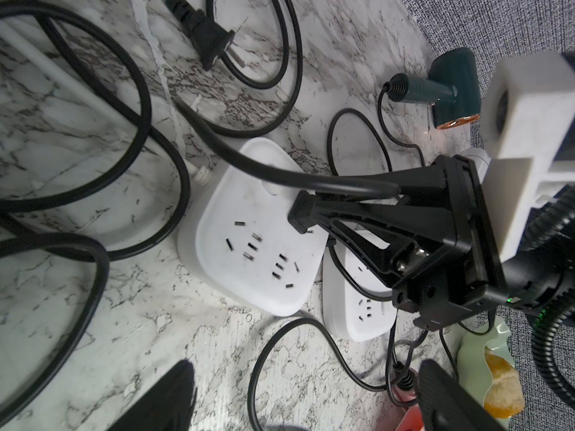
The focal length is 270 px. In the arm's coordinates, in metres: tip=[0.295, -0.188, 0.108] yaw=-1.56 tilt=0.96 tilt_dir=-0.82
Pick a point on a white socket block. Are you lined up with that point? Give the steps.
White socket block: at (241, 247)
Going straight down, the gripper lands at: (186, 324)
Offset right in the picture ≈ 0.016 m
Offset up in the picture ≈ 0.043 m
Picture right, in the arm's axes = (cos(yaw), sin(yaw)) = (cos(-1.56), sin(-1.56)) = (0.011, -1.000)
Picture up, in the arm's axes = (-sin(yaw), cos(yaw)) = (1.000, 0.011)
Move = offset right × picture right + offset up × picture up = 0.016 × (0.011, -1.000) + 0.043 × (1.000, 0.011) = (0.043, -0.016) m
New position = tip + move = (0.295, -0.188) + (0.043, -0.016) = (0.338, -0.204) m
Distance to move = √(0.043² + (-0.016)²) = 0.046 m
Lined up (within 0.02 m)? 0.046 ≥ 0.02, so no
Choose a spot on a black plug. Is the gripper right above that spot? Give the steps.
Black plug: at (209, 37)
Going straight down, the gripper lands at: (186, 324)
Offset right in the picture ≈ 0.000 m
Offset up in the picture ≈ 0.167 m
Picture right, in the arm's axes = (cos(yaw), sin(yaw)) = (cos(-1.56), sin(-1.56)) = (0.011, -1.000)
Picture up, in the arm's axes = (-sin(yaw), cos(yaw)) = (1.000, 0.011)
Move = offset right × picture right + offset up × picture up = 0.000 × (0.011, -1.000) + 0.167 × (1.000, 0.011) = (0.167, 0.002) m
New position = tip + move = (0.295, -0.188) + (0.167, 0.002) = (0.462, -0.186) m
Distance to move = √(0.167² + 0.002²) = 0.167 m
Lined up (within 0.02 m)? 0.167 ≥ 0.02, so no
